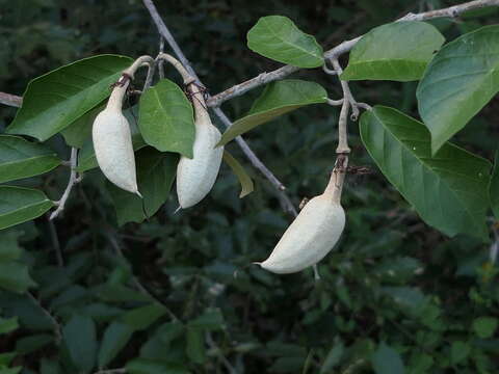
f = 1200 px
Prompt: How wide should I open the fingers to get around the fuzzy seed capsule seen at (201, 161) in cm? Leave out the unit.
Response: 1.9

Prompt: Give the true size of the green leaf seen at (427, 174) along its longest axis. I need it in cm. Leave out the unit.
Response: 8.3

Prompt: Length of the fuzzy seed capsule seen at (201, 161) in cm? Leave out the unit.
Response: 5.2

